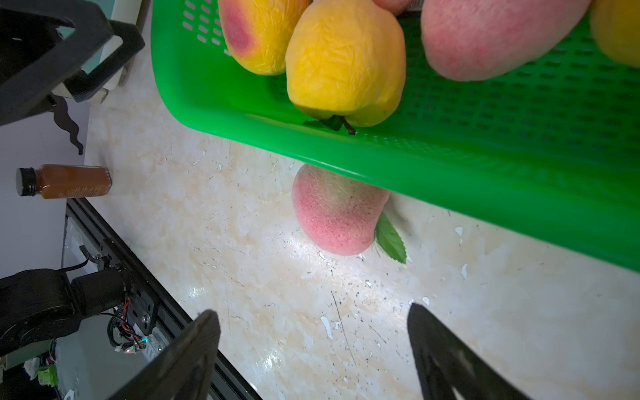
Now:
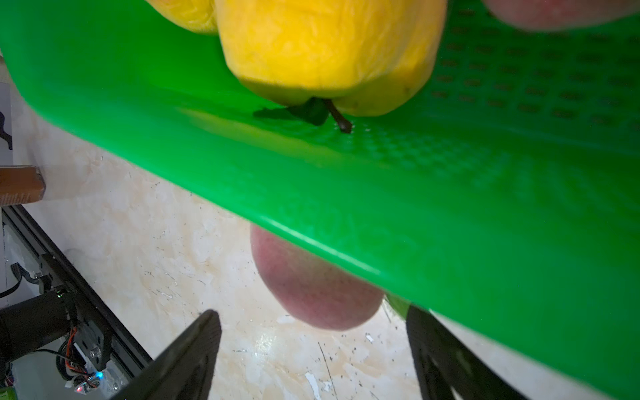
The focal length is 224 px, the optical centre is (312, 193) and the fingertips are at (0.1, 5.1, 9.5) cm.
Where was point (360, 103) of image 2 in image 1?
[360, 119]
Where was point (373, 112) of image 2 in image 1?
[367, 124]
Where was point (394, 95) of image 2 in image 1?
[378, 114]
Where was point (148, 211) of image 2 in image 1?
[201, 199]
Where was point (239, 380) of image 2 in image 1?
[268, 330]
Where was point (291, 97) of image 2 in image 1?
[322, 115]
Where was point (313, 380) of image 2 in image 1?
[326, 321]
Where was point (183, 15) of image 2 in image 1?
[255, 66]
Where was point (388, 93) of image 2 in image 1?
[374, 113]
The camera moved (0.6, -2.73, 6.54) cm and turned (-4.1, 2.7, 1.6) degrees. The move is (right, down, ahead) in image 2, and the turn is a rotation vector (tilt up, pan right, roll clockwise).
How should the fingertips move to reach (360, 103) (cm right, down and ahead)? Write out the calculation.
Match in image 1: (360, 119)
Lens distortion: small, but non-square pixels can throw off triangulation
Depth by eye ≈ 8.4 cm
Right of the camera ≈ 1.8 cm
Down from the camera ≈ -3.1 cm
From the fingertips = (right, down, depth) - fingertips = (1.8, -3.1, 8.4) - (0.1, 5.1, 9.5) = (1.7, -8.2, -1.1) cm
Would closing now pinch that exact spot? no
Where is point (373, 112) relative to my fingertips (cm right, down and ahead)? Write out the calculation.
Match in image 1: (367, 124)
Lens distortion: small, but non-square pixels can throw off triangulation
Depth by eye ≈ 9.1 cm
Right of the camera ≈ 2.5 cm
Down from the camera ≈ -3.0 cm
From the fingertips = (right, down, depth) - fingertips = (2.5, -3.0, 9.1) - (0.1, 5.1, 9.5) = (2.4, -8.1, -0.4) cm
Would closing now pinch that exact spot? no
